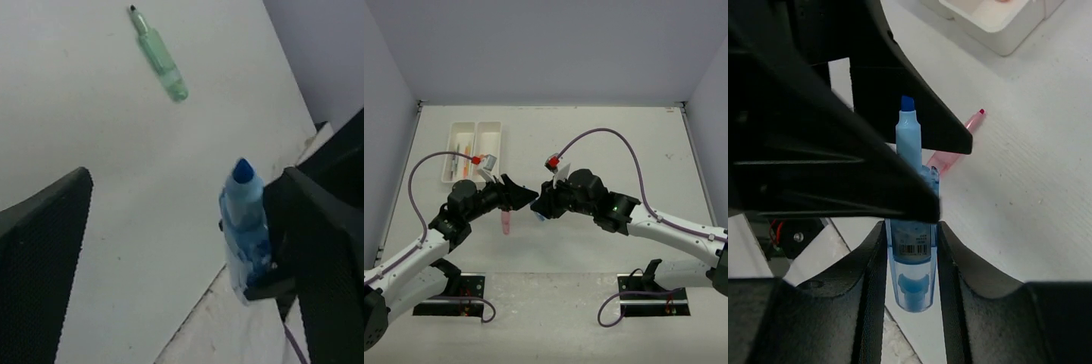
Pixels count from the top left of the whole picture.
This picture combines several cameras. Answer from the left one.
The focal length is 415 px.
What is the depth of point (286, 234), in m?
0.143
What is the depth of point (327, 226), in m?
0.099
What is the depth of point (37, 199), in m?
0.113
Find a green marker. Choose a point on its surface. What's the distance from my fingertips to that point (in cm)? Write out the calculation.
Where the fingertips would meet: pixel (181, 196), depth ≈ 14.8 cm
Green marker: pixel (160, 56), depth ≈ 44.4 cm
Forward = object depth - fingertip depth = 44.4 - 14.8 = 29.6 cm
Right of the fingertips ≈ -3.8 cm
Down from the fingertips ≈ -10.1 cm
Total distance = √(forward² + right² + down²) = √(29.6² + (-3.8)² + (-10.1)²) = 31.5 cm
